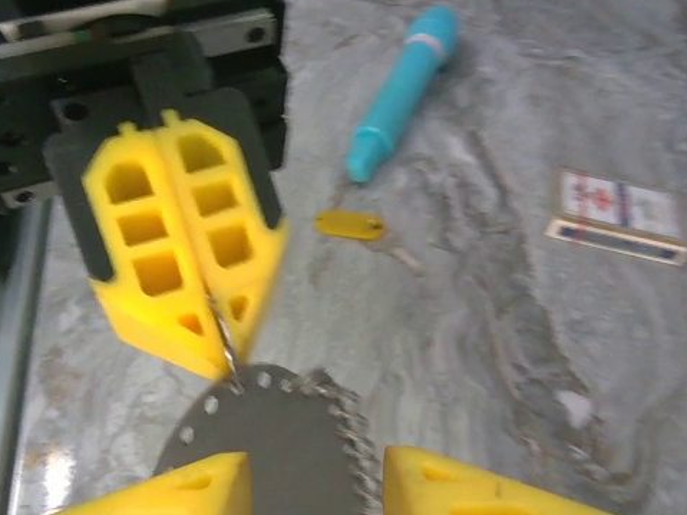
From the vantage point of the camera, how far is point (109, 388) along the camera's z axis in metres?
0.29

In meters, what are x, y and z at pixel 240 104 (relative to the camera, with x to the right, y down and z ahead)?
(-0.027, -0.040, 0.146)

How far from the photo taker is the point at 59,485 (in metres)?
0.26

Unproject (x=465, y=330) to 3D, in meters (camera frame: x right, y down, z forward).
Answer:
(0.073, 0.044, 0.341)

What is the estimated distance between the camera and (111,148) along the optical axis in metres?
0.13

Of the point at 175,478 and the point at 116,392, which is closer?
the point at 175,478

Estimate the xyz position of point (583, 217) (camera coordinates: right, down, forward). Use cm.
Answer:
(16.2, -2.7, 38.9)

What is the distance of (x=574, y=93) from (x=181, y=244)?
1.611 ft

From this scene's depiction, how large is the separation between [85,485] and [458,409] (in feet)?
0.64

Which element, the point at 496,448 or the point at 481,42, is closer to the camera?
the point at 496,448

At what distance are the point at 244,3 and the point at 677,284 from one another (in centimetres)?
34.2

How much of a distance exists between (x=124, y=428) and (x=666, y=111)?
0.52 meters

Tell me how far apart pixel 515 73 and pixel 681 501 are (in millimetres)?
396

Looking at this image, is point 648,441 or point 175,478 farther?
point 648,441

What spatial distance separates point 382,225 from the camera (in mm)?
390

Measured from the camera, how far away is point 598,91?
21.10 inches

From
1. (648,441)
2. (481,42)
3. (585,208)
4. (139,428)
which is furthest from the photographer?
(481,42)

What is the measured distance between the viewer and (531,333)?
0.34 metres

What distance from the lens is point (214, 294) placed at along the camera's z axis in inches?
5.32

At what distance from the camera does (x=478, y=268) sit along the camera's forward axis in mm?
375

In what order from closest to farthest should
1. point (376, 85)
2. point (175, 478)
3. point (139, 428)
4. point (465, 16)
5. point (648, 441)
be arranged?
point (175, 478)
point (139, 428)
point (648, 441)
point (376, 85)
point (465, 16)

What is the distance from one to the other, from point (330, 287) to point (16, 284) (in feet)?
0.64

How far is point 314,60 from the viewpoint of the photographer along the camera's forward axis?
21.06 inches
